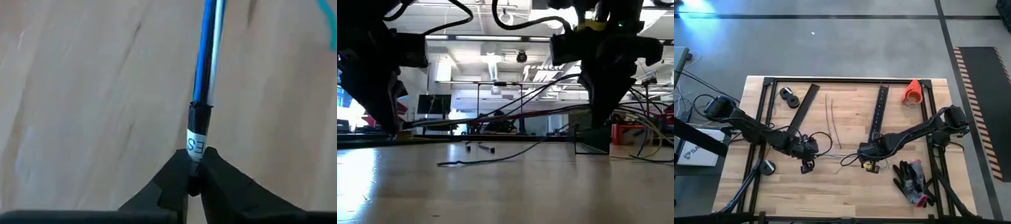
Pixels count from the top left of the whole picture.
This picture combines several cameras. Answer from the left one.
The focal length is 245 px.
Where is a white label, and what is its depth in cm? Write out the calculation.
Location: (196, 138)
Edge pixels: (196, 133), (196, 161)
Apparent size = 161 - 133 = 28 px
Actual size ≈ 1.1 cm
Distance = focal length × actual size / apparent size = 245 × 1.1 / 28 = 9.6 cm
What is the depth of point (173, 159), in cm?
9.2
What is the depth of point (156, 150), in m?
0.136
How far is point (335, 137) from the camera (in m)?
0.148
